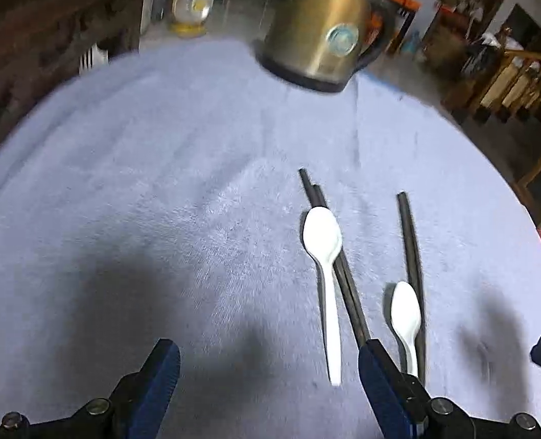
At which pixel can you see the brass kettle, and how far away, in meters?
(326, 43), 0.403 meters

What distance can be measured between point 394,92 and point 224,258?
542 mm

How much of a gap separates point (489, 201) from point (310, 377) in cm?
43.5

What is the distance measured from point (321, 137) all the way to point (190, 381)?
300 mm

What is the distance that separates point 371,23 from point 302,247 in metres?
0.408

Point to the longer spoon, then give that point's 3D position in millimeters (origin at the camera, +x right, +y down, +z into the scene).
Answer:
[326,270], at (43, 39, 240)

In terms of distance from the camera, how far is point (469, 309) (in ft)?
0.865

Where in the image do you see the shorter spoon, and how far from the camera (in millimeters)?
(406,316), 227 millimeters

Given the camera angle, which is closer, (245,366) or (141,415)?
(141,415)

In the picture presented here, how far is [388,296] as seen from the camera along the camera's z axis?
244mm

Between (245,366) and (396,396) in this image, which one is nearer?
(396,396)

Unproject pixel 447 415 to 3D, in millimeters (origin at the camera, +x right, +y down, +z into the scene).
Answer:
(47, 49, 60)

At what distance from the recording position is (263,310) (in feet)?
0.677

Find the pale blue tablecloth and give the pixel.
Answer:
[114,219]

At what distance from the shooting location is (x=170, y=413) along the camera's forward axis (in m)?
0.148

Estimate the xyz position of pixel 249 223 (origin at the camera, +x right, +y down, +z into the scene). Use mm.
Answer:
(-17, 3, 250)

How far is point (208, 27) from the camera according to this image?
2.270 m

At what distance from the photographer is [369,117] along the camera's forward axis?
446 millimetres

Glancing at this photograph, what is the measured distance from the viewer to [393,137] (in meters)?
0.432

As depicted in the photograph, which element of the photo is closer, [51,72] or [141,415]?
[141,415]

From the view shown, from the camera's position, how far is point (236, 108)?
13.94 inches
